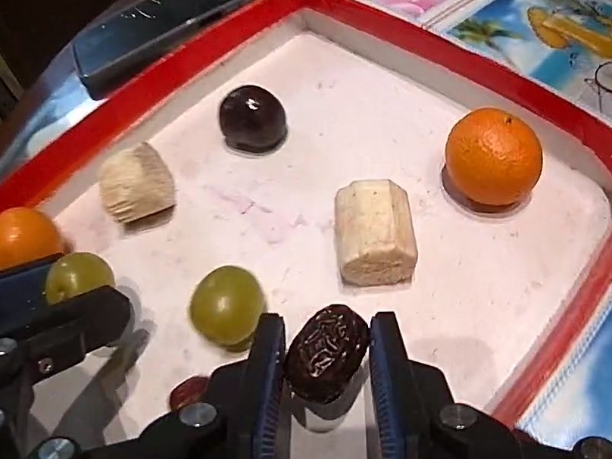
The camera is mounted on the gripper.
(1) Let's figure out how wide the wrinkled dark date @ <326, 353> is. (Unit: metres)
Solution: 0.018 metres
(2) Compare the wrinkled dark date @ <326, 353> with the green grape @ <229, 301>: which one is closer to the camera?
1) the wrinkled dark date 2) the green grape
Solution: 1)
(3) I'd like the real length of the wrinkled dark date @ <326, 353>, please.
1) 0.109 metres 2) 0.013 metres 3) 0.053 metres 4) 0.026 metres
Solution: 4)
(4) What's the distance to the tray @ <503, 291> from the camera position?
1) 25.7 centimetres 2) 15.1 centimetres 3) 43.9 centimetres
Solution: 2)
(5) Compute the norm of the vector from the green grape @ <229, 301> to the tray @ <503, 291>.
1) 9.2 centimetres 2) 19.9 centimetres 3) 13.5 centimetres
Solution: 1)
